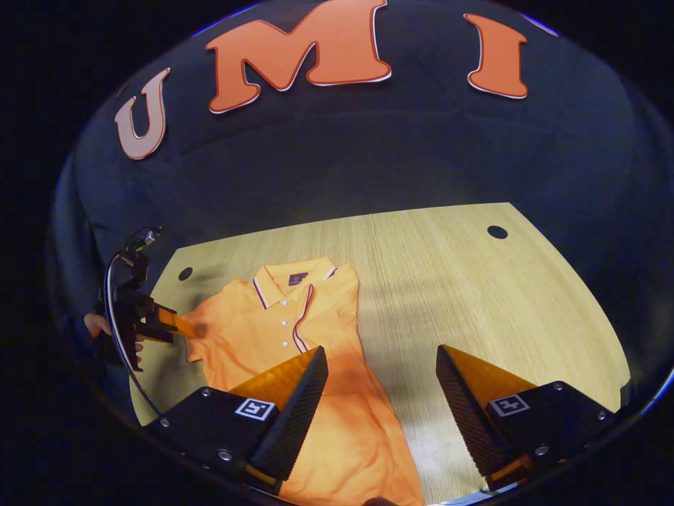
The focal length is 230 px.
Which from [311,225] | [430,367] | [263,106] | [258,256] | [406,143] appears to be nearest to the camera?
[430,367]

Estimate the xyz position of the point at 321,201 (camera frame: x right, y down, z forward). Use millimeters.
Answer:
(-40, -145, 549)

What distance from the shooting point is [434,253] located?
1.413ft

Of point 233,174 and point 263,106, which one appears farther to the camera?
point 233,174

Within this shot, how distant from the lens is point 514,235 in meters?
0.411

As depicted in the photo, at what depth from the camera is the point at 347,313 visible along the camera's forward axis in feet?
1.117

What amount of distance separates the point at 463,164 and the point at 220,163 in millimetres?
563

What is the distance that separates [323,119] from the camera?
0.363 meters

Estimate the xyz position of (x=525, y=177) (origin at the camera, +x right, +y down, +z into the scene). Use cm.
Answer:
(49.6, -24.4, 41.8)

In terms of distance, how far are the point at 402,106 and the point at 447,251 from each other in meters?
0.349

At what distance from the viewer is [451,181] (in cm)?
48.1

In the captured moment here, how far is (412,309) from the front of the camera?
339mm

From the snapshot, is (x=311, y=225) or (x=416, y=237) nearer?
(x=416, y=237)

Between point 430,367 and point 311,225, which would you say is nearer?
point 430,367

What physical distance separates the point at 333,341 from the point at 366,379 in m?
0.079

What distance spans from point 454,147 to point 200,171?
594mm

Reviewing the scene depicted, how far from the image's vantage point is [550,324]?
0.747 ft

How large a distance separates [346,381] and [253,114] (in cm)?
53.8

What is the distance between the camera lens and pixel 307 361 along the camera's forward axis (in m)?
0.126

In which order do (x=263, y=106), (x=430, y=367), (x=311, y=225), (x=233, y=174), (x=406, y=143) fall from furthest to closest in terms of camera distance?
(x=311, y=225)
(x=233, y=174)
(x=406, y=143)
(x=263, y=106)
(x=430, y=367)

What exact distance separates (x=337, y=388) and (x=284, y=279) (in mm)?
274

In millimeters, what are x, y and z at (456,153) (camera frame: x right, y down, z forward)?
(257, -258, 408)

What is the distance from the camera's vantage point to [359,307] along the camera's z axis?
36.6cm
